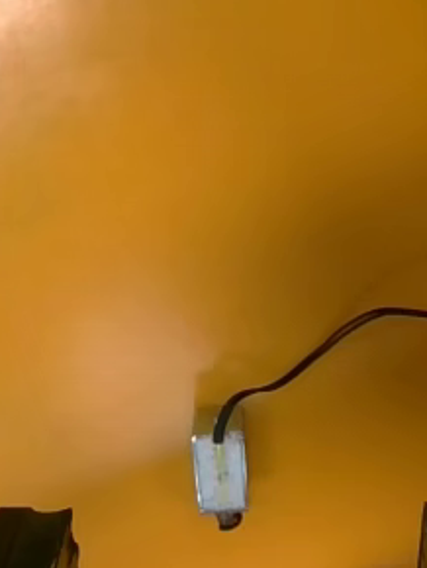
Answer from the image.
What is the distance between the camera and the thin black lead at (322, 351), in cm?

Close to 16.8cm.

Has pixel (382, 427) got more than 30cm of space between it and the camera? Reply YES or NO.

NO

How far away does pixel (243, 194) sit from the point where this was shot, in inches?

Looks like 6.0in.

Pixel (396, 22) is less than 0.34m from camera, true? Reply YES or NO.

YES

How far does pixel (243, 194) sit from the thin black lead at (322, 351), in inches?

I get 1.6in.

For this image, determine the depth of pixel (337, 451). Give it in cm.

The camera is 18.0cm from pixel (337, 451).

